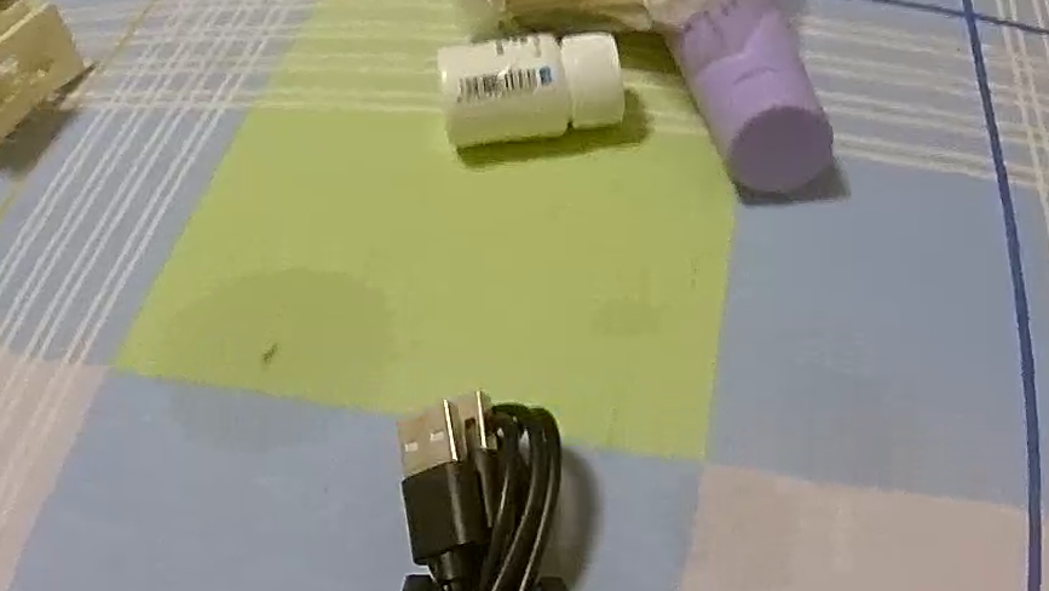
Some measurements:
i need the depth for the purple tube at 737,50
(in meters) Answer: about 0.215 m
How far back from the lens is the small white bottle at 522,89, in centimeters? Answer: about 22.5 cm
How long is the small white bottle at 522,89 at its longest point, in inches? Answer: about 1.8 in
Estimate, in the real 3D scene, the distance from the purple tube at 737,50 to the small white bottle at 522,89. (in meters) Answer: about 0.057 m
